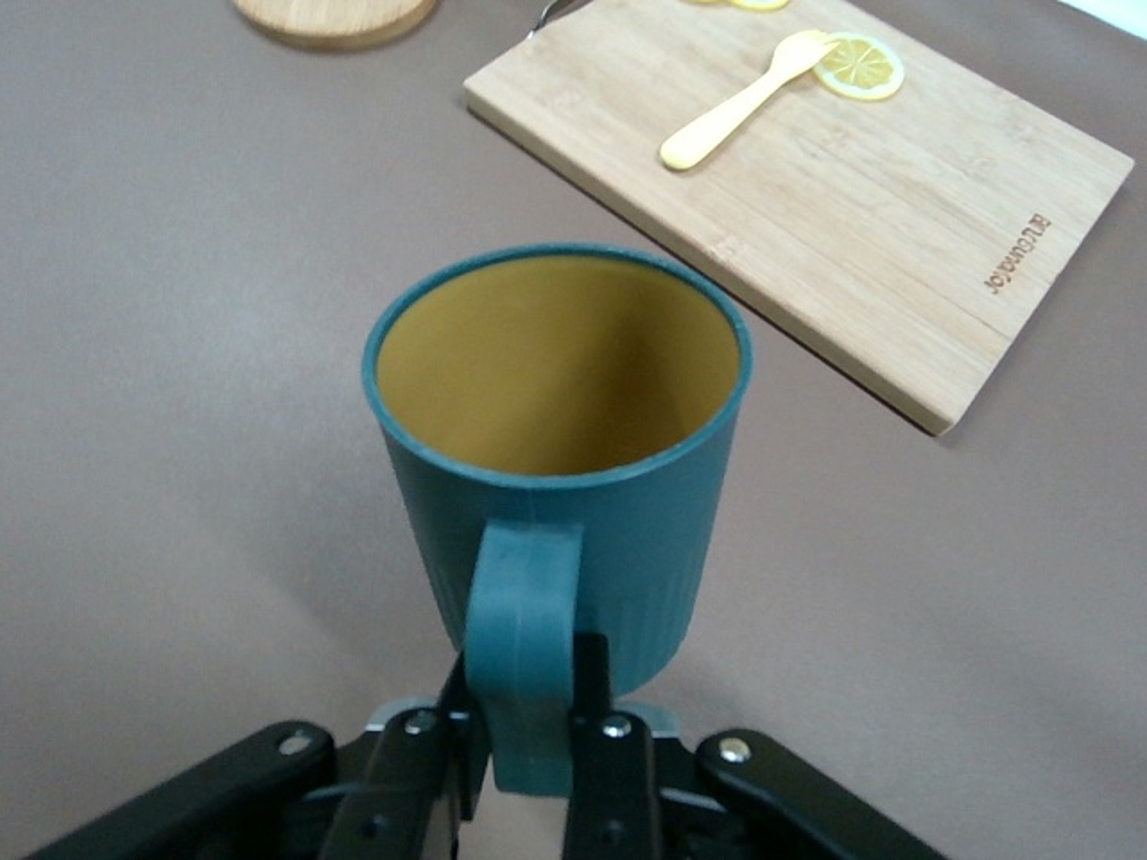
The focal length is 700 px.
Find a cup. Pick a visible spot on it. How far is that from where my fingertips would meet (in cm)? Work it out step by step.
Where the fingertips would meet: pixel (535, 700), depth ≈ 16.4 cm
Cup: pixel (556, 386), depth ≈ 20.1 cm
Ahead = object depth - fingertip depth = 20.1 - 16.4 = 3.7 cm
Right of the fingertips ≈ 0.4 cm
Down from the fingertips ≈ -7.7 cm
Distance = √(ahead² + right² + down²) = √(3.7² + 0.4² + (-7.7)²) = 8.6 cm
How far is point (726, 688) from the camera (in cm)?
28.6
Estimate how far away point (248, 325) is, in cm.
34.5
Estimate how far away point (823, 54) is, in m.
0.418
